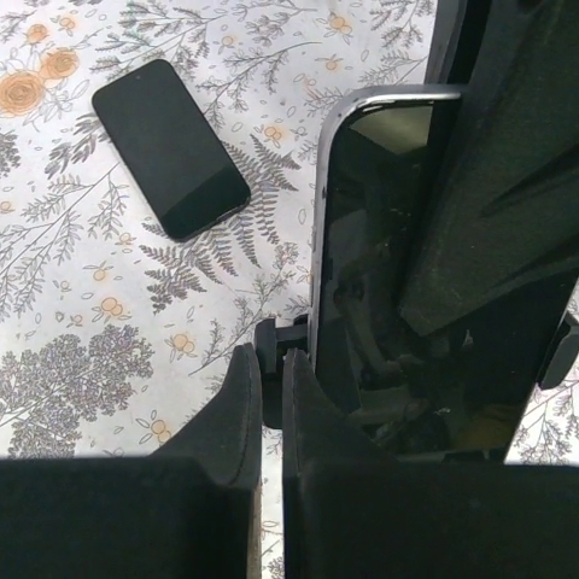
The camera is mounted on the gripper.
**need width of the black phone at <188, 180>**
roughly 7.0 cm

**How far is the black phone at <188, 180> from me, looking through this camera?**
roughly 39.3 cm

